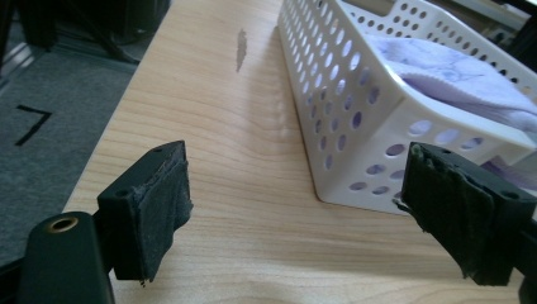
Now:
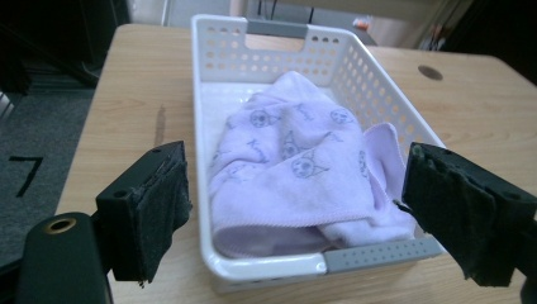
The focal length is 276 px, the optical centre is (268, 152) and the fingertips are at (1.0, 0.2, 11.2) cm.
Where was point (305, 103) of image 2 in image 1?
[416, 40]
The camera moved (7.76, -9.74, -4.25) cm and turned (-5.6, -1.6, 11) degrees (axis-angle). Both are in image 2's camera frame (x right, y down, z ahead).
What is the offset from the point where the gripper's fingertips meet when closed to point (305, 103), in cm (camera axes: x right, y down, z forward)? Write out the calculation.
Same point in image 1: (416, 40)
Lens distortion: small
Without the rotation = (416, 40) rotated by (5.6, 1.6, -11) degrees = (406, -24)
Parallax in y = -24 - 103 = -127 px
Pixels from centre = -24 - 152 = -176 px
Depth = (focal length * move down - pixels from centre * move ahead) / parallax = (276 * (-9.74) - (-176) * (-4.25)) / (-127) = (-2688.24 - 748) / (-127) = -3436.24 / (-127) = 27.1 cm
Right of the camera = (x - centre x) * depth / focal length = (305 - 268) * 27.1 / 276 = 3.6 cm
Down from the camera = (y - centre y) * depth / focal length = (103 - 152) * 27.1 / 276 = -4.8 cm
Offset = (right, down, depth) - fingertips = (3.6, -4.8, 27.1) - (1.0, 0.2, 11.2) = (2.6, -5.0, 15.9) cm
Between the fingers? no
